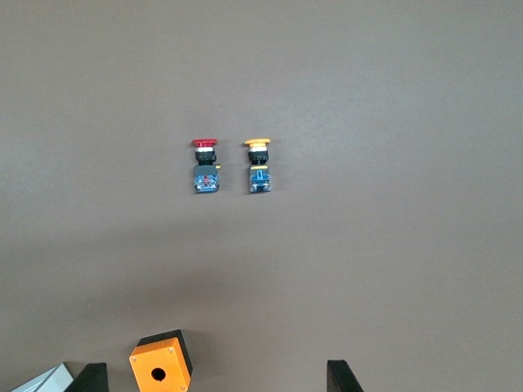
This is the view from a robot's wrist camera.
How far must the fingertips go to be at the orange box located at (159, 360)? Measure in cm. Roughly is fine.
44
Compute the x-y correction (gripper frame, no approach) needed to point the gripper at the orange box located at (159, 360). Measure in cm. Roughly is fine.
11 to the left / 18 down
